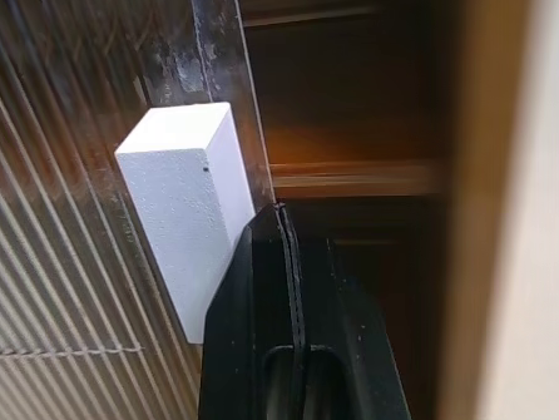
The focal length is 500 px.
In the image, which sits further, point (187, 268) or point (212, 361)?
point (187, 268)

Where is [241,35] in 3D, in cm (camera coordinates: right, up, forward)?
(-0.8, 3.5, 9.7)

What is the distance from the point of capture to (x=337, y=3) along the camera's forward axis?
4.39 inches

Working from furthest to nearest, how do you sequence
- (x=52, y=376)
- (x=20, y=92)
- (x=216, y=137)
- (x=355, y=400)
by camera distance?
(x=52, y=376)
(x=20, y=92)
(x=216, y=137)
(x=355, y=400)

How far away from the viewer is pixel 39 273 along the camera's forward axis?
15.3cm

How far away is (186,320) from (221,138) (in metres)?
0.04

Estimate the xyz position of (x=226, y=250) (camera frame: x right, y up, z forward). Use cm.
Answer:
(-1.0, -0.7, 9.2)

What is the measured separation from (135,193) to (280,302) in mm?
34

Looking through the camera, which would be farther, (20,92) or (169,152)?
(20,92)

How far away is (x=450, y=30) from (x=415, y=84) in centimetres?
1.3

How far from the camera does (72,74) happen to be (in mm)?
104

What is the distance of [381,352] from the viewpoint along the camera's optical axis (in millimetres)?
70

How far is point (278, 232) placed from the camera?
92 millimetres

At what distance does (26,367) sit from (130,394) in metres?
0.04

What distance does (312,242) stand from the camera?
0.290ft

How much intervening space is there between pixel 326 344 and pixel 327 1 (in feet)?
0.26

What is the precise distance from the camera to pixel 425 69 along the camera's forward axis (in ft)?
0.35

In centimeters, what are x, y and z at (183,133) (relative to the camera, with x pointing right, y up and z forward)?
(-1.7, 1.4, 8.8)

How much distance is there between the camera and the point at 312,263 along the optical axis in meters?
0.08

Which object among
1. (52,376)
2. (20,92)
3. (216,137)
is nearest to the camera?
(216,137)

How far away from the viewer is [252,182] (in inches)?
4.11

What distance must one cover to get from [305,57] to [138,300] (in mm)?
80

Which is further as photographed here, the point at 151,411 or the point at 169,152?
the point at 151,411
